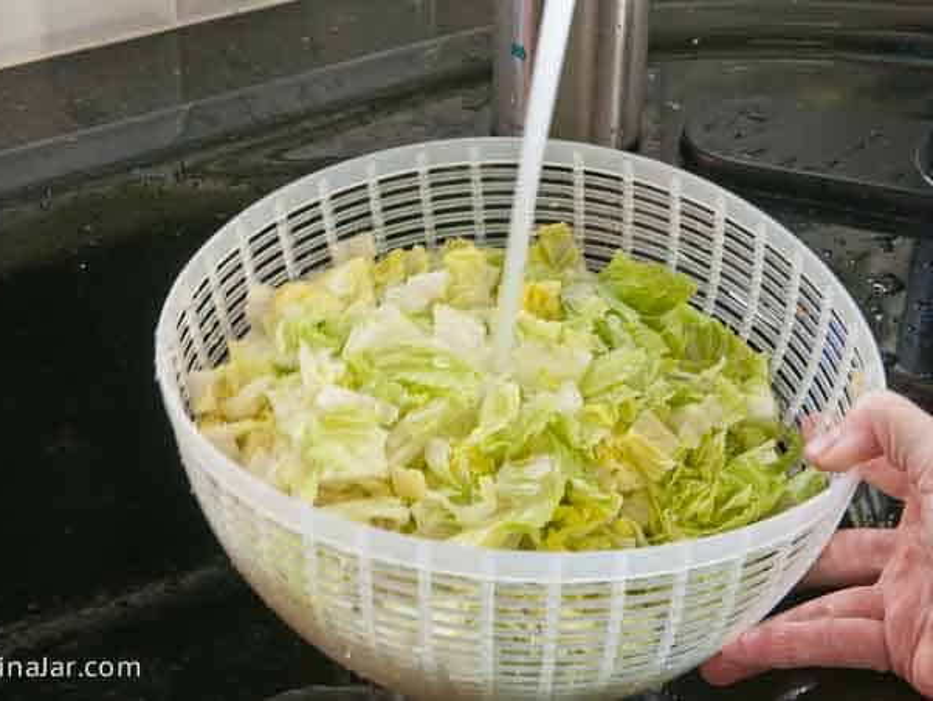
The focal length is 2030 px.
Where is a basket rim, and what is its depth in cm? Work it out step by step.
Pixel: (502, 559)
Edges: (161, 397), (856, 472)
Apparent span = √((856 - 161)² + (472 - 397)²) = 699 px
Actual span ≈ 23.3 cm
Distance = focal length · actual span / apparent span = 2030 · 23.3 / 699 = 67.7 cm
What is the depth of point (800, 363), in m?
0.836
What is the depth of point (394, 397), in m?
0.777
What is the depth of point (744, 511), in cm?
77.1
